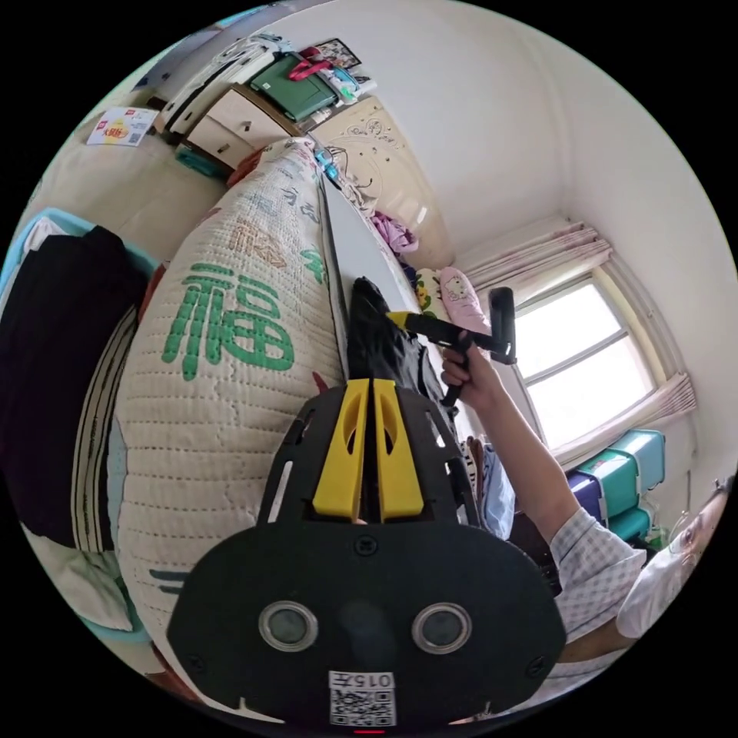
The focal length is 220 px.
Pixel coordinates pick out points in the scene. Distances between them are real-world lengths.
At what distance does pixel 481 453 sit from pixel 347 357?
2.238 ft

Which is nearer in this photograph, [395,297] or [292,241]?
[292,241]

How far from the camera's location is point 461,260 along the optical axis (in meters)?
2.453

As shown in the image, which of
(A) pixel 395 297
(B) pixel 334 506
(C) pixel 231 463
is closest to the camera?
(B) pixel 334 506

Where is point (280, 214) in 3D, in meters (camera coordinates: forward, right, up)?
(0.295, -0.159, 0.279)

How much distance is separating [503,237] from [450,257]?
2.702 feet

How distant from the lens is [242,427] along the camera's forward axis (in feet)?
0.374

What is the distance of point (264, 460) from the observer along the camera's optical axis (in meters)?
0.115

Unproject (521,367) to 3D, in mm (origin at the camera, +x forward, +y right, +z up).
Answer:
(2070, 1676, 80)

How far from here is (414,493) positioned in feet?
0.209

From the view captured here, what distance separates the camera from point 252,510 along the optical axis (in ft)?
0.310

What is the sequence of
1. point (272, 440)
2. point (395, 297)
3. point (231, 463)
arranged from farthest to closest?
point (395, 297) → point (272, 440) → point (231, 463)

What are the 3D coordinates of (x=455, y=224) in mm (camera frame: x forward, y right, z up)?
(2094, 1003, 1805)

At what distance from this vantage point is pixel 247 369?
136mm

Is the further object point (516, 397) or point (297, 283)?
point (516, 397)

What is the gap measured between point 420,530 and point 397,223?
227.9 centimetres

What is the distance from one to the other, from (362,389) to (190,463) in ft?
0.333

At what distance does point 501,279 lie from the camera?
2048 millimetres

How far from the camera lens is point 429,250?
2261 mm

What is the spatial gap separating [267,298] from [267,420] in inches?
4.78

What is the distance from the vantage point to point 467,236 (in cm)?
227.3

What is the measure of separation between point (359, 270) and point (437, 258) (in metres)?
2.452

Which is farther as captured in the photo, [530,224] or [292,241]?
[530,224]
